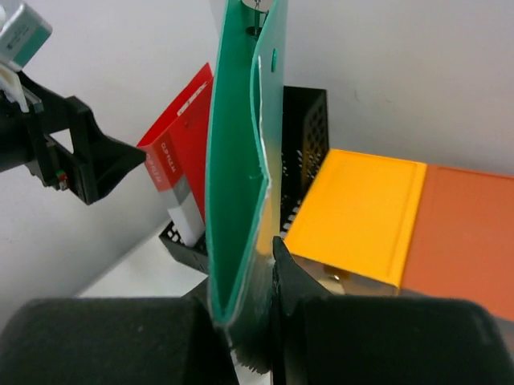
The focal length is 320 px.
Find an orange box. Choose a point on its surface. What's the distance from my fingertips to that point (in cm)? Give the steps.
Where the fingertips would meet: pixel (256, 244), depth ≈ 14.9 cm
Orange box: pixel (352, 224), depth ≈ 45.0 cm
Ahead = object depth − fingertip depth = 45.0 − 14.9 = 30.1 cm
Right of the fingertips ≈ 13.2 cm
Down from the fingertips ≈ 2.0 cm
Total distance = √(ahead² + right² + down²) = √(30.1² + 13.2² + 2.0²) = 32.9 cm
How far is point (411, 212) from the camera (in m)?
0.445
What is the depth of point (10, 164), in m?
0.254
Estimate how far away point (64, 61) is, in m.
0.551
